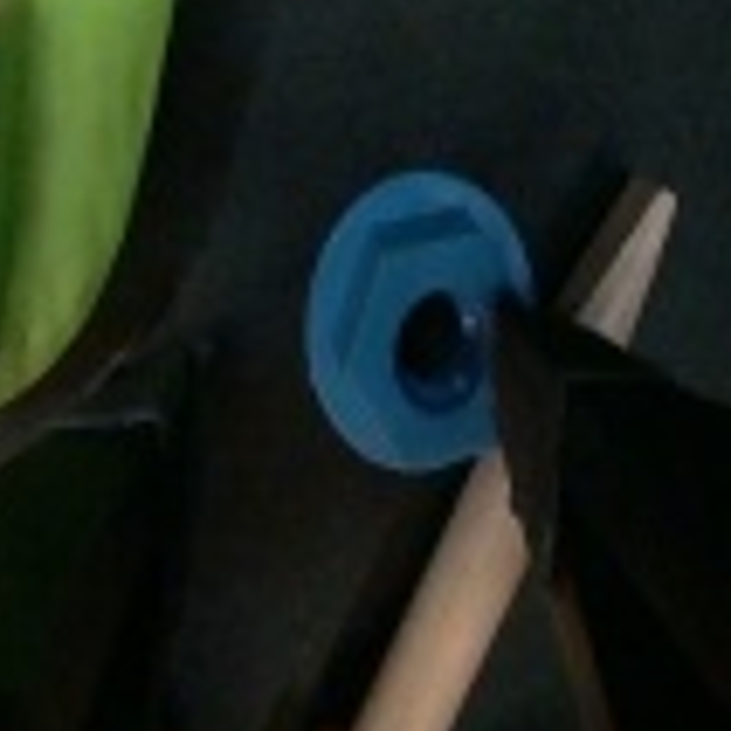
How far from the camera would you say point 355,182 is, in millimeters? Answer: about 151mm
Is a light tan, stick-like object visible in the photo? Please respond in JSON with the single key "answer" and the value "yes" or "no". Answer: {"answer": "yes"}
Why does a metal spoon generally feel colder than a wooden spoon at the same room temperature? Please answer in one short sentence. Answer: Metal conducts heat away from the skin faster than wood does.
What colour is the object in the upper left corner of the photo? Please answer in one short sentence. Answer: The object in the upper left corner is green.
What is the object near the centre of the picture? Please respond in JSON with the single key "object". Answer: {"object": "blue flanged piece with a raised hexagonal centre and a round hole, resembling a flange nut"}
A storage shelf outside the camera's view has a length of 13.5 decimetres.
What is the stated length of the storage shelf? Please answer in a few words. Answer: 13.5 decimetres
